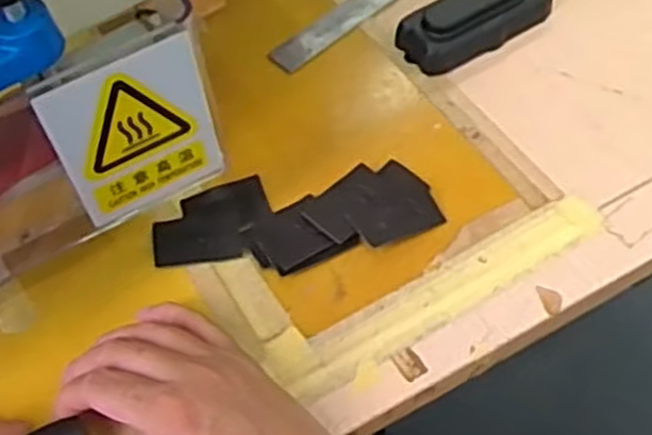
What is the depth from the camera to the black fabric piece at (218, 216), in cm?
51.9
